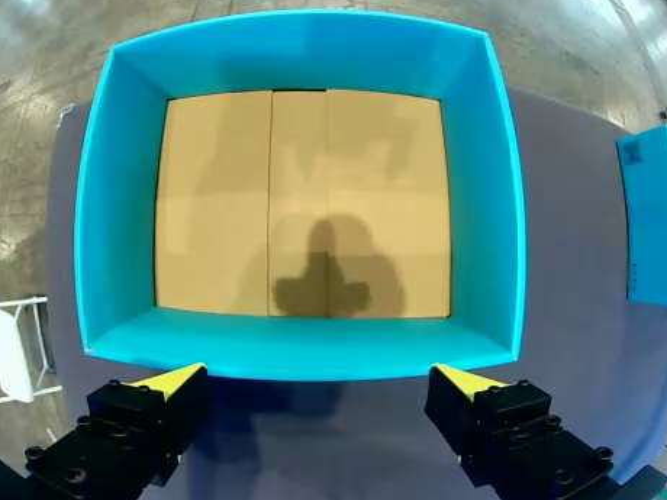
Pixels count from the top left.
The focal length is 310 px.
(1) Tell me how far into the scene the point at (138, 289) sits, measured from the camera.
Solution: 29.0 cm.
(2) Which is farther away in this picture, the point at (235, 325) or the point at (412, 160)?
Solution: The point at (412, 160).
(3) does the camera sit more than 17 cm from the point at (416, 136)
Reply YES or NO.
Solution: YES.
(4) Need depth of the point at (215, 192) from the camera.
Solution: 33.3 cm.
(5) What's the camera depth reading for the point at (151, 102)?
Solution: 29.0 cm.
(6) Check whether the distance from the camera to the point at (176, 309) exceeds 20 cm. Reply YES or NO.
Solution: YES.
(7) What is the distance between the point at (412, 160) and the point at (138, 289), measured point to point?
Solution: 34.8 cm.
